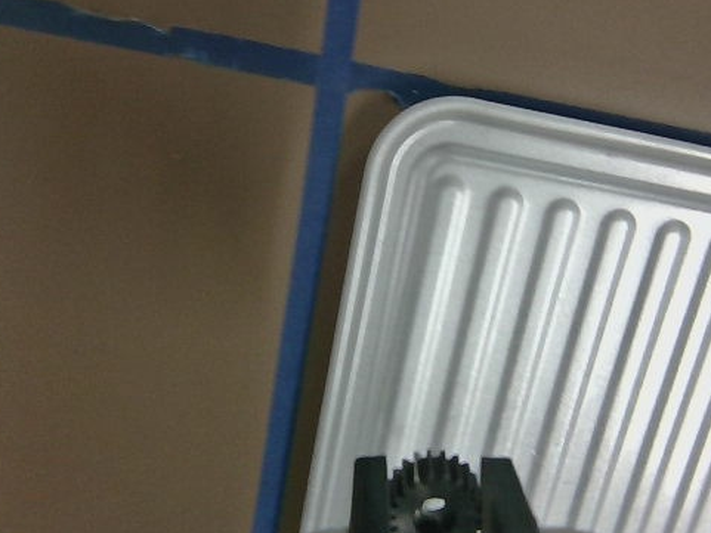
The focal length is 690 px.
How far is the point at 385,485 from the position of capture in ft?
0.471

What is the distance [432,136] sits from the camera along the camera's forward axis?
0.219 m

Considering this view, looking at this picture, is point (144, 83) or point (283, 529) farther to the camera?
point (283, 529)

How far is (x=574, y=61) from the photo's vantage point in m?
0.216

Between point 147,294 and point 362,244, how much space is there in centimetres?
7.6

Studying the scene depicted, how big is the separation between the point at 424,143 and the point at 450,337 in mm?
68

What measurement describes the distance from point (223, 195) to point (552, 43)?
117mm

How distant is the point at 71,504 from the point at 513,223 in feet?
0.632

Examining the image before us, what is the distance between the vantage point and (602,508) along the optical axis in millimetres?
261

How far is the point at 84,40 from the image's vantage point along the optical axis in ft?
0.703

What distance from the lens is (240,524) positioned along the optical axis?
0.265m

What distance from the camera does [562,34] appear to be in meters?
0.214

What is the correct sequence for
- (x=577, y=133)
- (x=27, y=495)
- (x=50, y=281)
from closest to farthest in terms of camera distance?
(x=577, y=133)
(x=50, y=281)
(x=27, y=495)

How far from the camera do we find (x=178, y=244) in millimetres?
233

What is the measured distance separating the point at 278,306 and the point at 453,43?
10.5cm

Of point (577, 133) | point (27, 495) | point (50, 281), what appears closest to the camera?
point (577, 133)

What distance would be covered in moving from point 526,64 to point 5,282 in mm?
188

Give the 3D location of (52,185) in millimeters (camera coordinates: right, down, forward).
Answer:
(-99, -27, 227)

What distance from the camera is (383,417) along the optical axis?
0.248 m

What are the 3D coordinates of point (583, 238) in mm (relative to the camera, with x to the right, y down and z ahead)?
(77, -10, 230)

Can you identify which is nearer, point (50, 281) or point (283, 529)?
point (50, 281)

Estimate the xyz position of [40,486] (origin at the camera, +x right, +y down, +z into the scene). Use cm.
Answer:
(-11.6, 8.2, 26.0)
